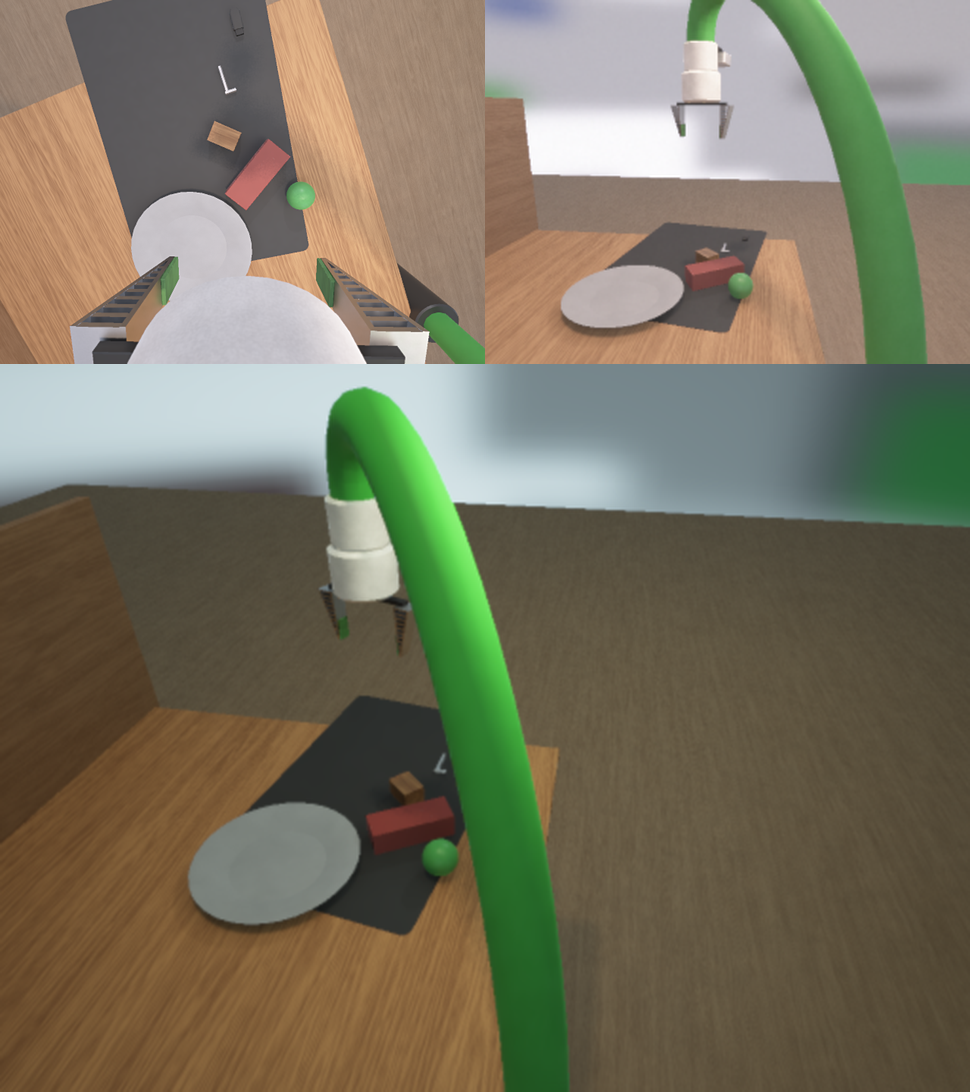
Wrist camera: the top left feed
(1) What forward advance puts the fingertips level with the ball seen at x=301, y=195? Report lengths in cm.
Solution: about 27.6 cm
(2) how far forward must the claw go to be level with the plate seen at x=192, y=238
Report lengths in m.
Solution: about 0.322 m
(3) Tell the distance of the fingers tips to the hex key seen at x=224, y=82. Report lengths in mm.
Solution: about 371 mm
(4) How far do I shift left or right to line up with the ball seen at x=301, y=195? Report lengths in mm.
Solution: right 94 mm
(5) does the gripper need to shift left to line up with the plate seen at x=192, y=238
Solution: yes
